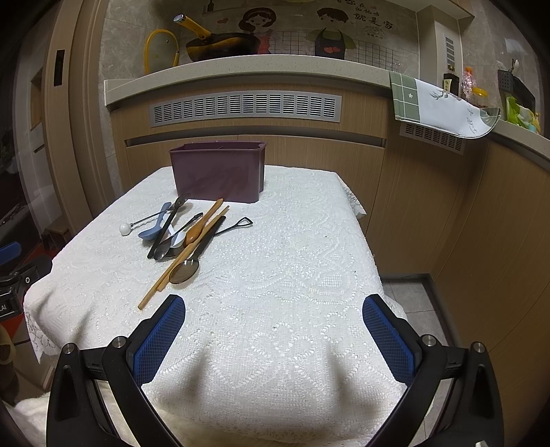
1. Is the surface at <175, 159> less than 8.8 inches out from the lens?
Nope.
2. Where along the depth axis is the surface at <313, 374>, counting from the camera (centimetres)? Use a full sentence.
From the lens, the surface at <313, 374> is about 14.7 centimetres away.
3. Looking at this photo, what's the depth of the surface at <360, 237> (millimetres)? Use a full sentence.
The depth of the surface at <360, 237> is 315 millimetres.
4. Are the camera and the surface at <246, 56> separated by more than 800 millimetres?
Nope.
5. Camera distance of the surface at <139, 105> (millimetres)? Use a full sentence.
From the lens, the surface at <139, 105> is about 509 millimetres away.
